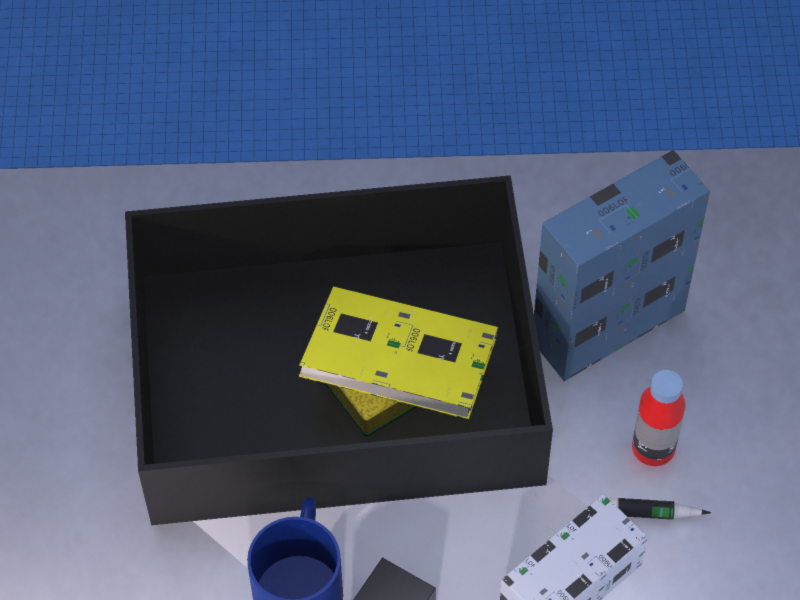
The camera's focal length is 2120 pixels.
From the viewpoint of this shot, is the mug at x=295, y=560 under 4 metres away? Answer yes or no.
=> Yes.
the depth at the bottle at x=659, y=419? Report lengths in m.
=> Roughly 2.08 metres.
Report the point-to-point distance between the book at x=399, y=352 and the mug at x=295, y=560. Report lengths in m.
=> Roughly 0.23 metres.
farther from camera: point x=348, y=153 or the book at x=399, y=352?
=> Point x=348, y=153.
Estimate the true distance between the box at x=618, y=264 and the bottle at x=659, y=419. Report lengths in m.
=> Roughly 0.16 metres.
